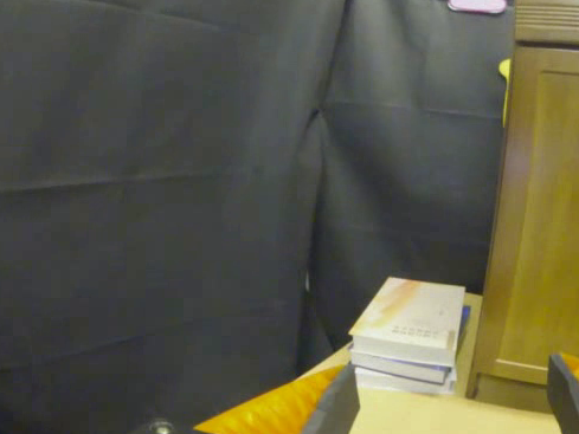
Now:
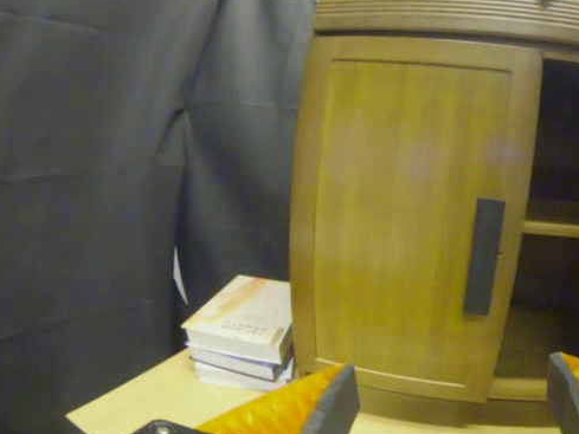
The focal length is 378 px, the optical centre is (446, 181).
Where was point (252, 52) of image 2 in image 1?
[381, 47]
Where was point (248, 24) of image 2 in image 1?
[374, 20]
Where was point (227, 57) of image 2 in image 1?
[355, 52]
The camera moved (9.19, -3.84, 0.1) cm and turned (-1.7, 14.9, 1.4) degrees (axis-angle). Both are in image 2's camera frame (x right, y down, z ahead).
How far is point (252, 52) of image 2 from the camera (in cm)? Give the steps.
Match in image 1: (381, 47)
Lens distortion: too large to triangulate
Depth by eye ≈ 86.1 cm
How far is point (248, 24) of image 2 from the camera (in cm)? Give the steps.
Match in image 1: (374, 20)
Lens distortion: too large to triangulate
Depth by eye ≈ 85.5 cm
